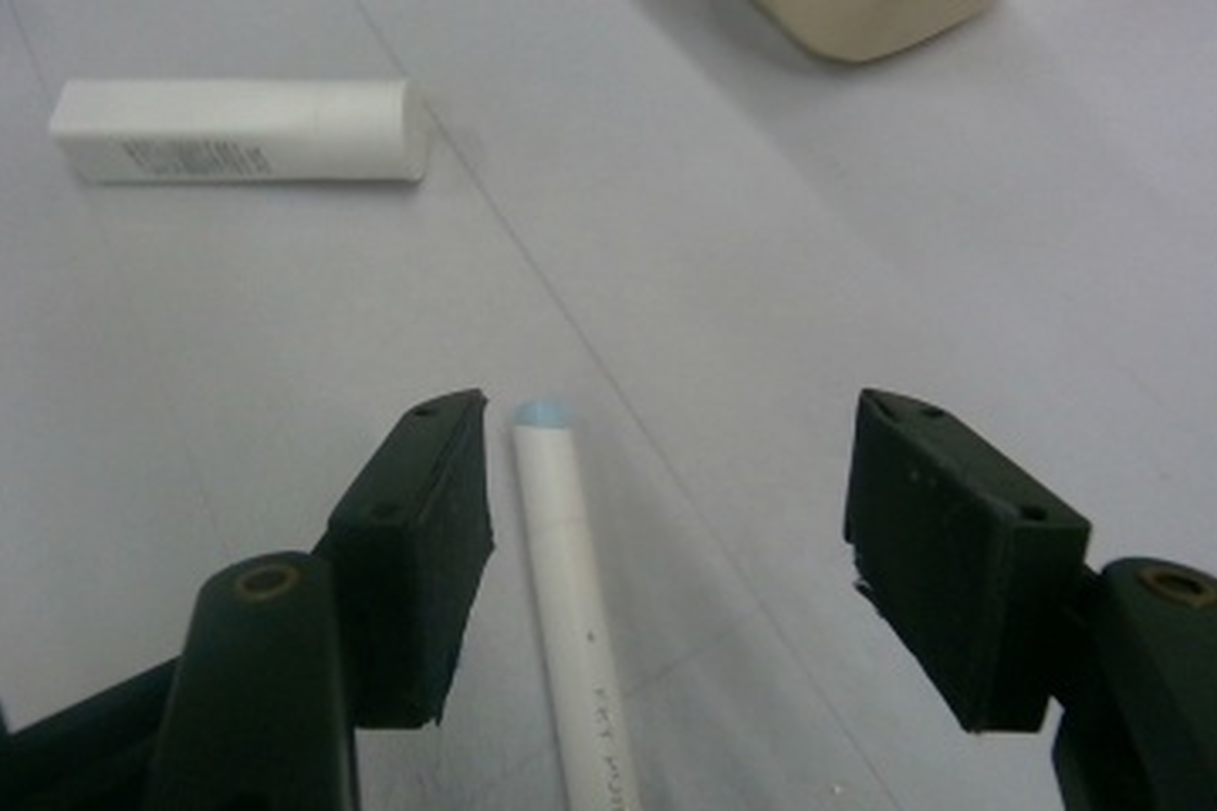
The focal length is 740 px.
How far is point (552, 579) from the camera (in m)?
0.145
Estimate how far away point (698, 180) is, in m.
0.196
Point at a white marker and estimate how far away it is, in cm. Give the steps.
Location: (559, 603)
Endpoints: (538, 613), (601, 602)
Apparent span = √((601 - 538)² + (613 - 602)²) = 64 px
Physical span ≈ 1.3 cm
Distance from the camera = focal length × physical span / apparent span = 740 × 1.3 / 64 = 15.0 cm
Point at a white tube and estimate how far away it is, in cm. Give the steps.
Location: (140, 130)
Endpoints: (52, 131), (427, 131)
Apparent span = 427 - 52 = 375 px
Physical span ≈ 9.0 cm
Distance from the camera = focal length × physical span / apparent span = 740 × 9.0 / 375 = 17.8 cm
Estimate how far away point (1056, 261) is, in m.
0.188
